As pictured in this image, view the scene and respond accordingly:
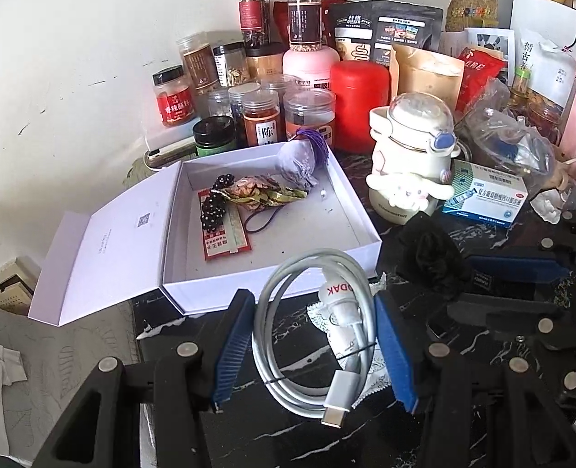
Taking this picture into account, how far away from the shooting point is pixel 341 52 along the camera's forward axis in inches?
18.39

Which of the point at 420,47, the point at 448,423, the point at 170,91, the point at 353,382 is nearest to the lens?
the point at 448,423

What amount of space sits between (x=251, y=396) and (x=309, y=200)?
0.893 feet

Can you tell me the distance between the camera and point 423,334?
85 mm

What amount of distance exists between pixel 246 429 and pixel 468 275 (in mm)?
227

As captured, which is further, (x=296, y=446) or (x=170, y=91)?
(x=170, y=91)

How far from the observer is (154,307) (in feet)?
1.013

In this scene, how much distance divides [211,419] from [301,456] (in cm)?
9.0

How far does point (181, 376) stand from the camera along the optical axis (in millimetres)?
68

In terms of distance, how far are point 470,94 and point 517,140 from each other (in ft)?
0.542

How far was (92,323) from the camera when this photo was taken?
0.598 meters

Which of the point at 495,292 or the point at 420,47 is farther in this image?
the point at 420,47

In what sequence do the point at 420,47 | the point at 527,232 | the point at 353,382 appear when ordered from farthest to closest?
the point at 420,47 > the point at 527,232 > the point at 353,382

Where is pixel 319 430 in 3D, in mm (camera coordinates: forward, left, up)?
(209, -24, -178)

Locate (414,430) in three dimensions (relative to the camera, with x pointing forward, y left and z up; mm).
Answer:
(194, -110, -184)

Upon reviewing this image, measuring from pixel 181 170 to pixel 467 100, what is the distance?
0.514 m

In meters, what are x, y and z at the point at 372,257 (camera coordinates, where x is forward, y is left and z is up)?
(0.287, -0.088, -0.025)

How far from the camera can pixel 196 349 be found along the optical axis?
0.262 ft

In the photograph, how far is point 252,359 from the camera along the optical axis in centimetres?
26.3

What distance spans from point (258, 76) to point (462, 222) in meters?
0.444

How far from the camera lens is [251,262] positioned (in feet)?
1.118

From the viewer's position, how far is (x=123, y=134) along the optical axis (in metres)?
0.496

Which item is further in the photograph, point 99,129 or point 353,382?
point 99,129
